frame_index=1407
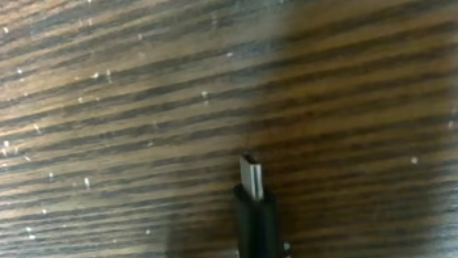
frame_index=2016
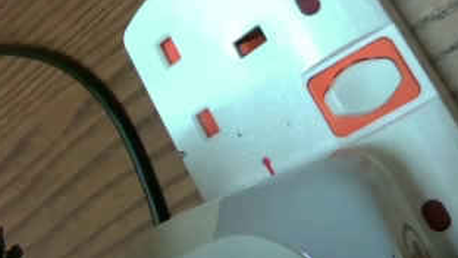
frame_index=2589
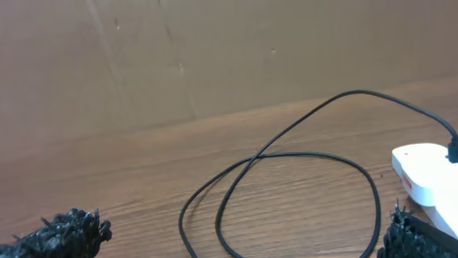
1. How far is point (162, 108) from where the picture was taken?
Around 667mm.
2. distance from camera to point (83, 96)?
Around 676mm.
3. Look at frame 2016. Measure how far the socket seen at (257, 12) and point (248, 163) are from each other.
Around 37mm.
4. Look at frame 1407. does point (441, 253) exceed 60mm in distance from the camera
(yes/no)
Yes.
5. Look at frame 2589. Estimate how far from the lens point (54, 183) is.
Around 557mm.
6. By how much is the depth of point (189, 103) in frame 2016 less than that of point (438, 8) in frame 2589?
382mm.
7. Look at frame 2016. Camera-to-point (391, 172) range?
Around 102mm.
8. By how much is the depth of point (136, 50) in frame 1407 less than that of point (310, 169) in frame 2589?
326mm.
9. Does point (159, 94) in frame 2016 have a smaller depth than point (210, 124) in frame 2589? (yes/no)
Yes.
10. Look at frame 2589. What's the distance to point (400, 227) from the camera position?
Around 86mm.
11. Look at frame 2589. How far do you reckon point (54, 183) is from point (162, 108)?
Around 247mm.
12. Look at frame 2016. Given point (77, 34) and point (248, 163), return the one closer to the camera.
Point (248, 163).
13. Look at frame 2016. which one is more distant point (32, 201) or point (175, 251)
Point (32, 201).
